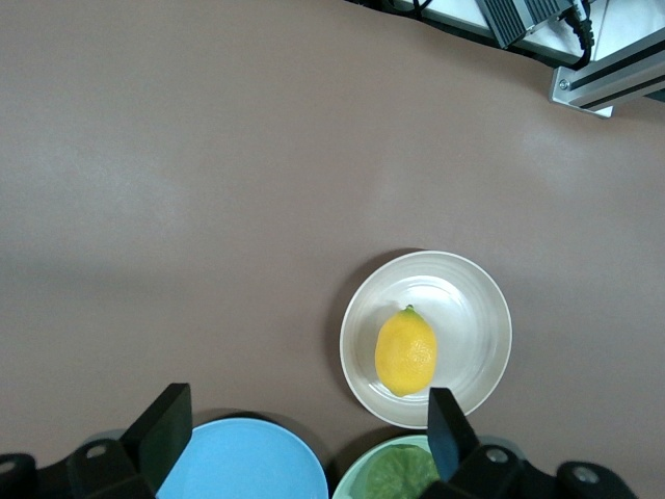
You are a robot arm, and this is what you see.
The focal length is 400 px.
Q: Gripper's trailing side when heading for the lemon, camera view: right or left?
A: left
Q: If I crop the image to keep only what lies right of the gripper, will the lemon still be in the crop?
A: yes
